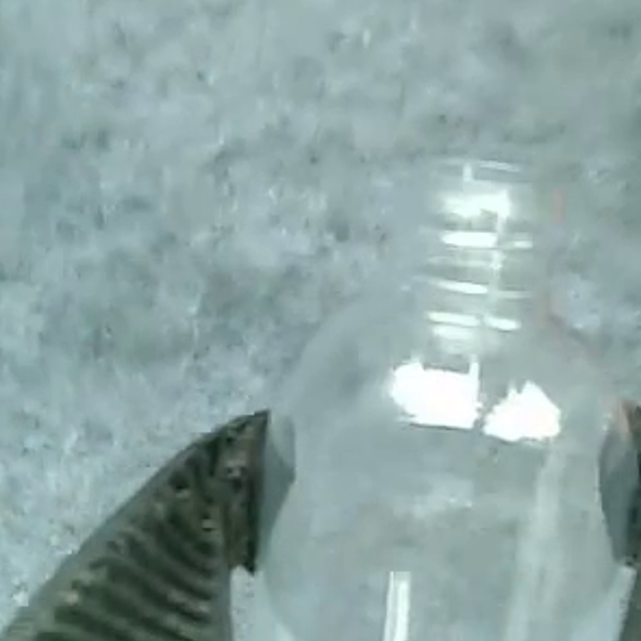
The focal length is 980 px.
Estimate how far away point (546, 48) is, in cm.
23.2
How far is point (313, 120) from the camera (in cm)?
22.8
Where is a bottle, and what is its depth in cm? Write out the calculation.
Location: (444, 513)
Endpoints: (263, 460), (631, 494)
Apparent size = sqrt((631 - 263)^2 + (494 - 460)^2) = 370 px
Physical size ≈ 4.3 cm
Distance = focal length * physical size / apparent size = 980 * 4.3 / 370 = 11.4 cm
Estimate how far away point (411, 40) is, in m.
0.231
